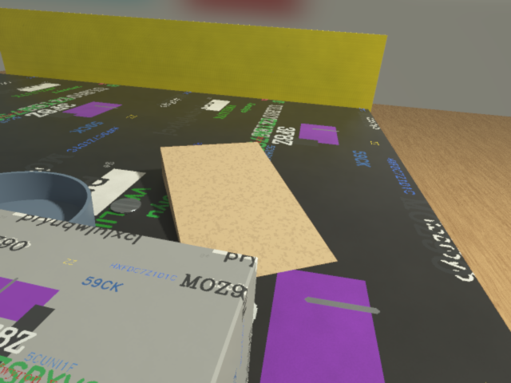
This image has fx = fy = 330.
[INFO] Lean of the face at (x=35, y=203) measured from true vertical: 88°
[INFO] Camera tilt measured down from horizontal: 27°
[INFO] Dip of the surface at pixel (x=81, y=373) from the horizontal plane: 0°
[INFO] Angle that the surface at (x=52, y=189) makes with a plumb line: 2°
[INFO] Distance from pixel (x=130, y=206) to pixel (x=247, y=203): 9.7 cm
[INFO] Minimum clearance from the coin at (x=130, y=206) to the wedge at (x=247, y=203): 2.3 cm
